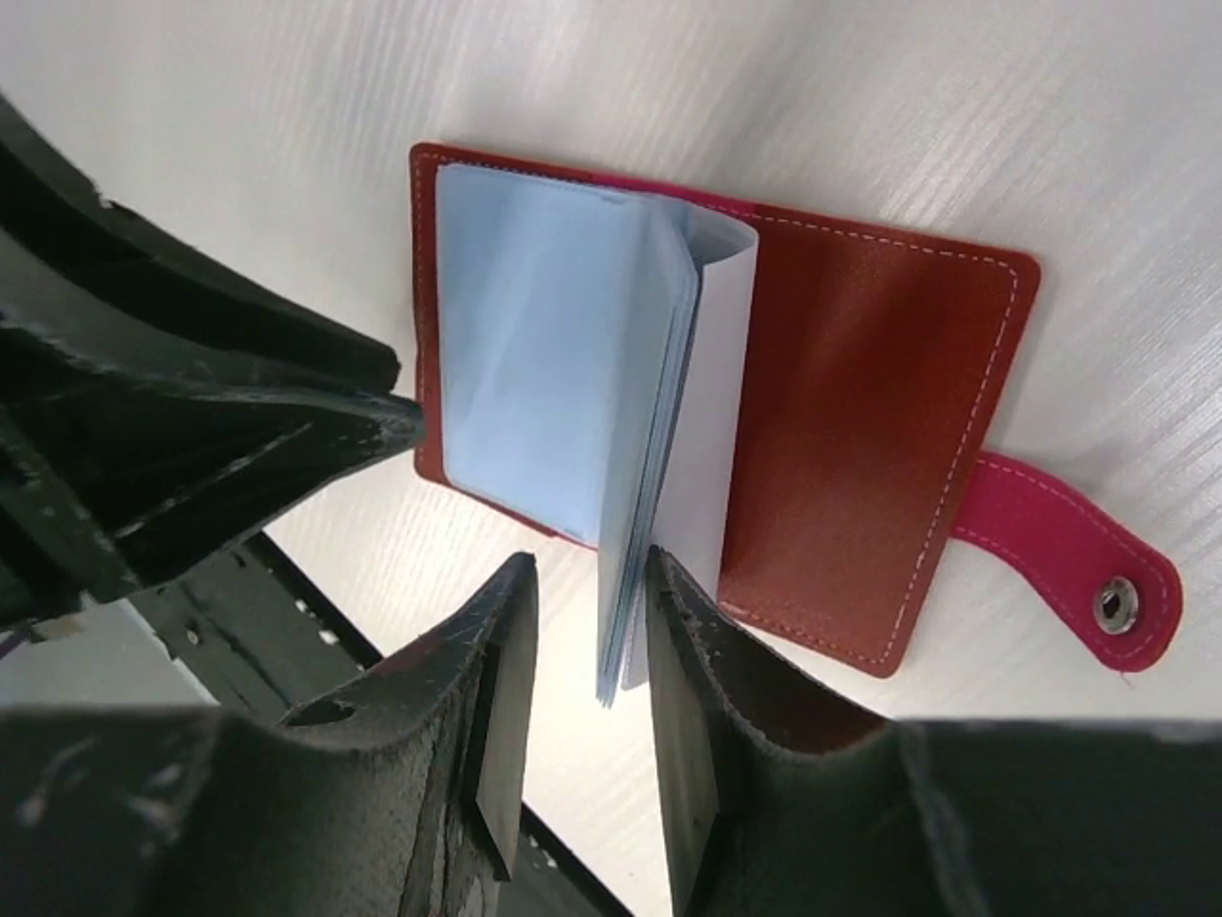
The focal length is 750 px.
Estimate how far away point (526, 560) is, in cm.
13.6
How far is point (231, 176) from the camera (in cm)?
25.5
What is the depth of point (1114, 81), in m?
0.127
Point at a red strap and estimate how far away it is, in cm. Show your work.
Location: (1020, 514)
Edge pixels: (1041, 594), (1103, 512)
Span in the image = √((1103 - 1041)² + (594 - 512)²) = 103 px
Physical span ≈ 2.1 cm
Depth = focal length · physical span / span in the image = 750 · 2.1 / 103 = 15.3 cm
